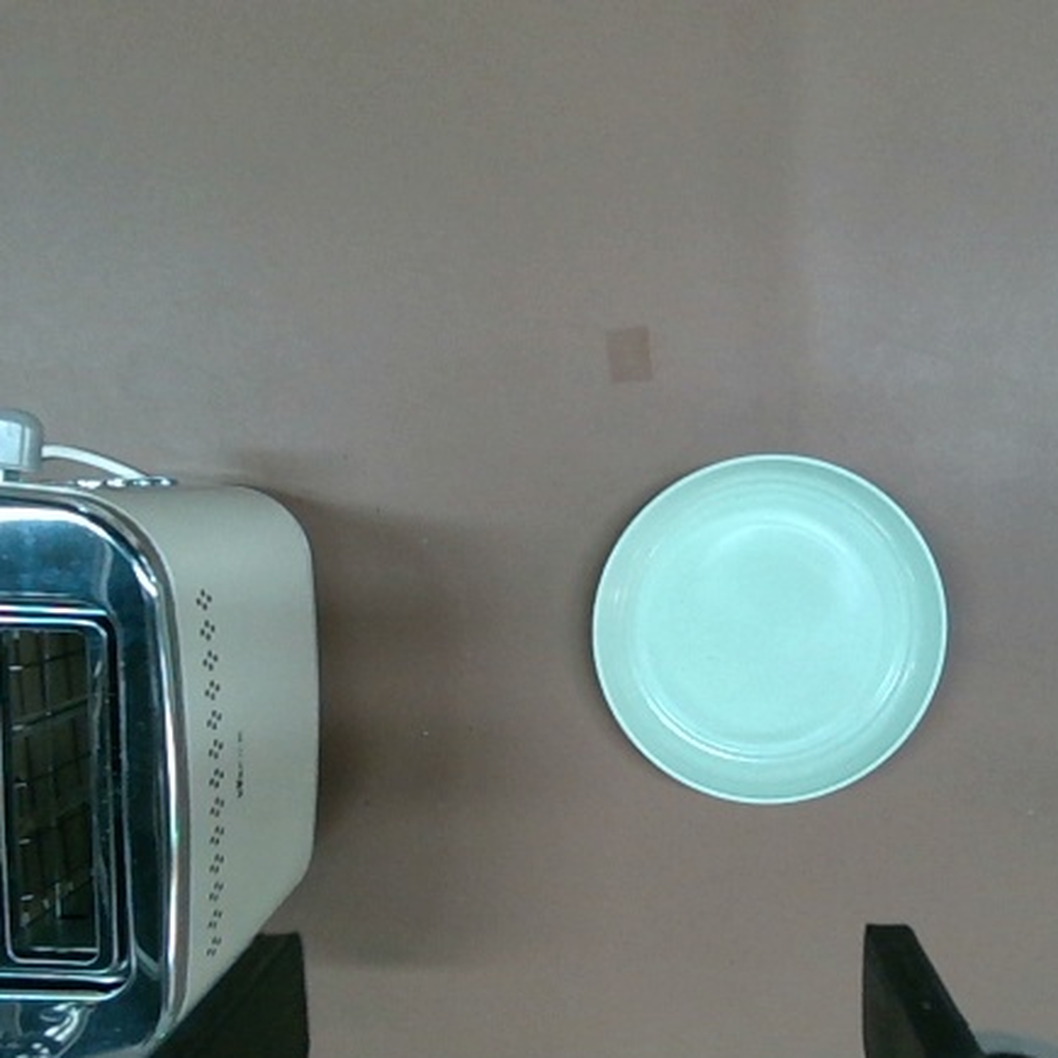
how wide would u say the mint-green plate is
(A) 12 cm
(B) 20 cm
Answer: B
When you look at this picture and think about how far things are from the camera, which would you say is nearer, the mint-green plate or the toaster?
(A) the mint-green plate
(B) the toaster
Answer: B
